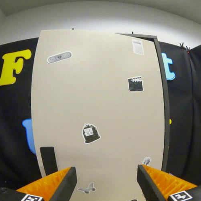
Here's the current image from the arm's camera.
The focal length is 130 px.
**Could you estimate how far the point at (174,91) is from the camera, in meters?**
0.968 m

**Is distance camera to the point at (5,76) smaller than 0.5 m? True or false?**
false

